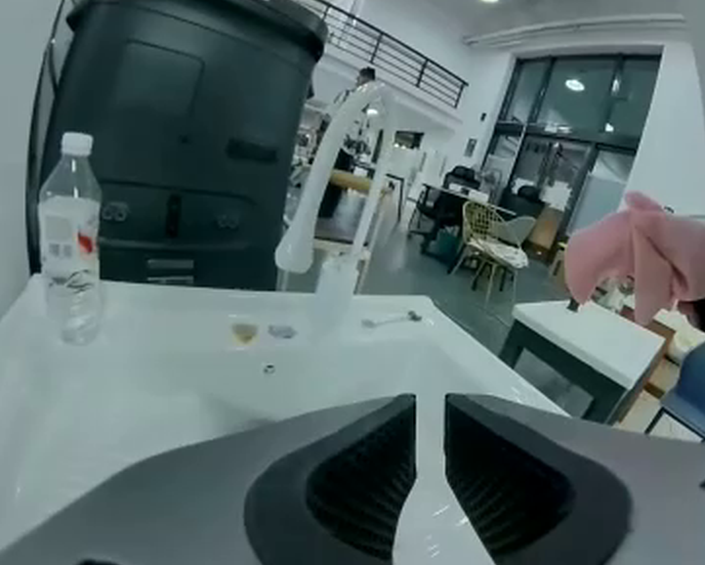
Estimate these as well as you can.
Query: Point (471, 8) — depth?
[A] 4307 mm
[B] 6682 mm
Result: A
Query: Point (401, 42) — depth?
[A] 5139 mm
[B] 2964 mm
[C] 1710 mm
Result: A
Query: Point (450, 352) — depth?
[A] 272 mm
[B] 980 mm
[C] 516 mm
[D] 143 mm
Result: C
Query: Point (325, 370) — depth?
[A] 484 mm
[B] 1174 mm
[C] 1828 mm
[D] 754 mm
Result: A
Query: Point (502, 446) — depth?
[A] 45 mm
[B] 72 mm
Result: B
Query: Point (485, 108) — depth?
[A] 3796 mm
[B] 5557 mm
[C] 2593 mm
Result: B
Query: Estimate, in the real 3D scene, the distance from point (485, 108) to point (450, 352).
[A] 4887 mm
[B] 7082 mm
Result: B
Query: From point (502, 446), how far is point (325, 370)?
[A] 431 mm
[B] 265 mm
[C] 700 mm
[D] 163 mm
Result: A
